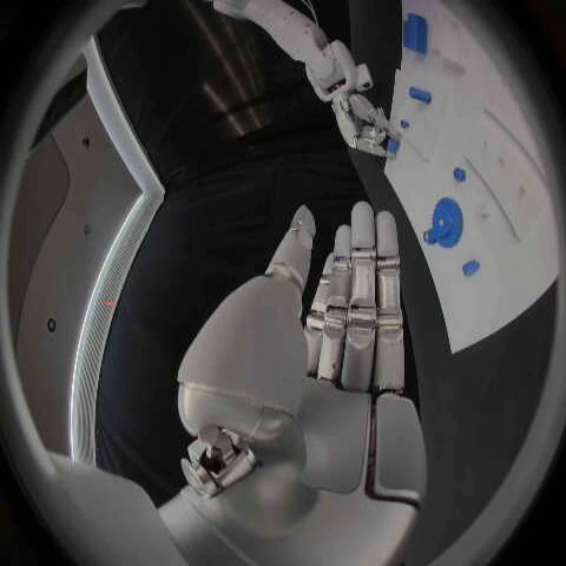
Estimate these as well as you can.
The spot at pixel (429,252) lies at roughly 22.6 cm from the camera.
For the spot at pixel (372,158) versus the spot at pixel (164,225), closer to the camera is the spot at pixel (372,158).
The range from the camera to the spot at pixel (204,159) is 125.3 cm.
The actual distance between the spot at pixel (168,140) and the spot at pixel (355,195) is close to 170.5 cm.
The spot at pixel (255,168) lies at roughly 117.7 cm from the camera.
The estimated depth of the spot at pixel (168,140) from the camera is 106.4 cm.
